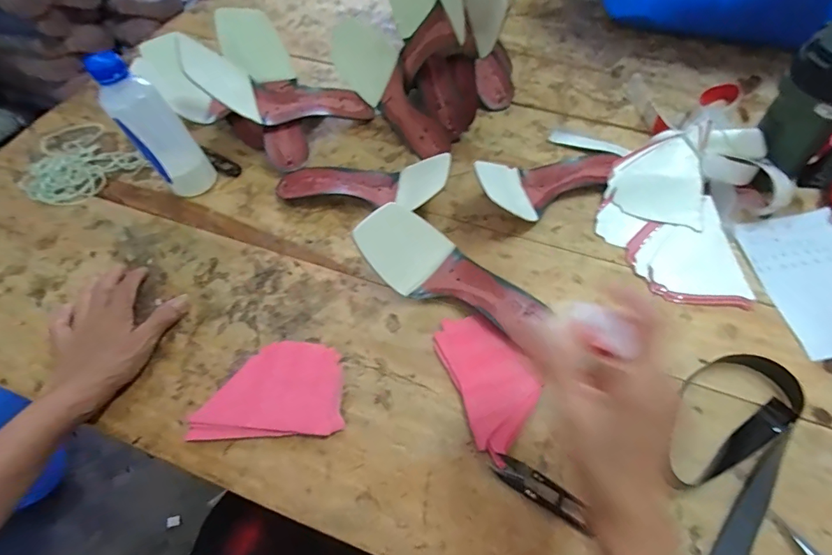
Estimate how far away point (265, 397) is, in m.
0.415
